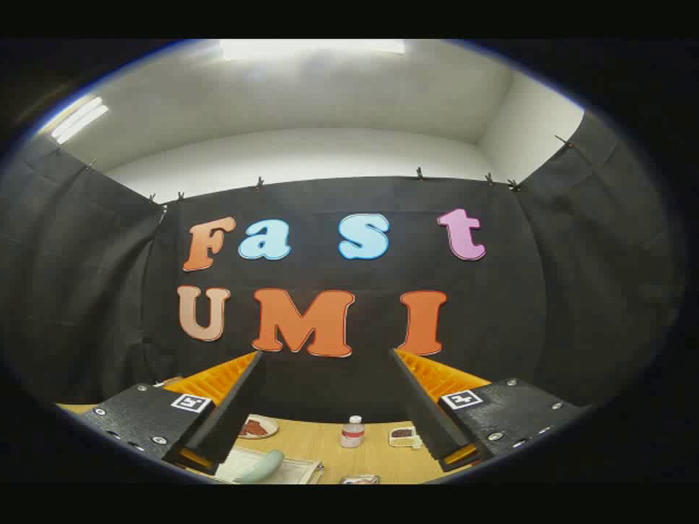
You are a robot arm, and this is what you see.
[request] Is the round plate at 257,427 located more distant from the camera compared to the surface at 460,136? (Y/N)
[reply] N
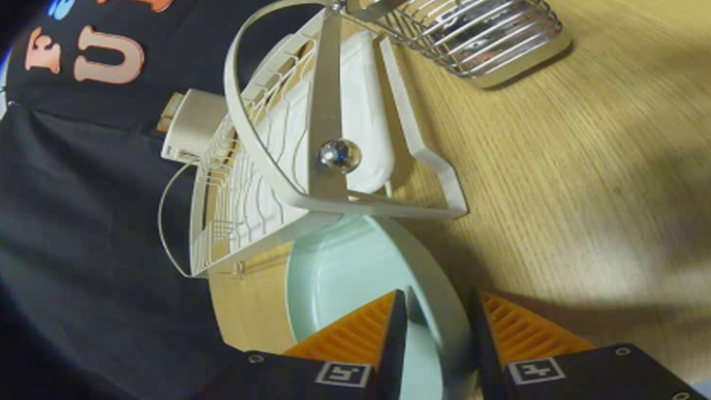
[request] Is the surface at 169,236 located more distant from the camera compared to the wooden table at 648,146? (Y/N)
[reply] Y
